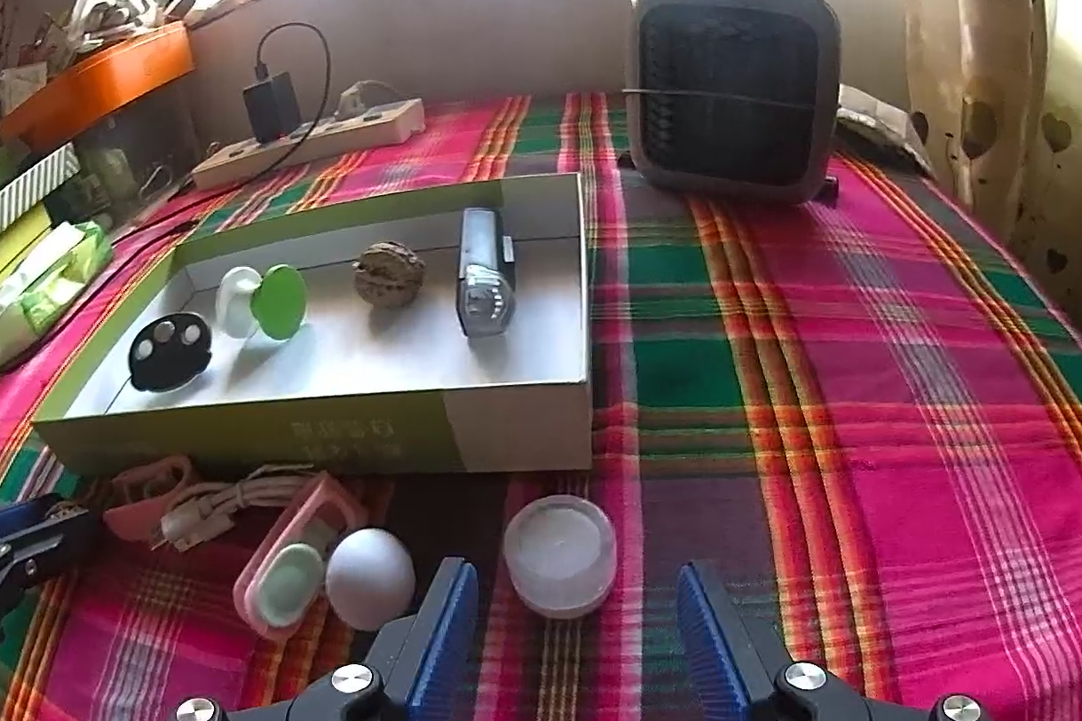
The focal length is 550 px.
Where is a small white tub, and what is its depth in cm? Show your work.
Position in the image: (561, 555)
Edge pixels: (559, 495), (559, 620)
Size in the image = 620 − 495 = 125 px
Real size ≈ 3.1 cm
Depth = focal length × real size / size in the image = 550 × 3.1 / 125 = 13.6 cm
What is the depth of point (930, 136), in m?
0.38
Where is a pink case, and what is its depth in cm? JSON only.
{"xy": [295, 555], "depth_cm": 12.1}
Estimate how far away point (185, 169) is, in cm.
51.0
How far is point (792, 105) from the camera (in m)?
0.22
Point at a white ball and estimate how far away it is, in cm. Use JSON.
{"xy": [370, 579], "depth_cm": 11.9}
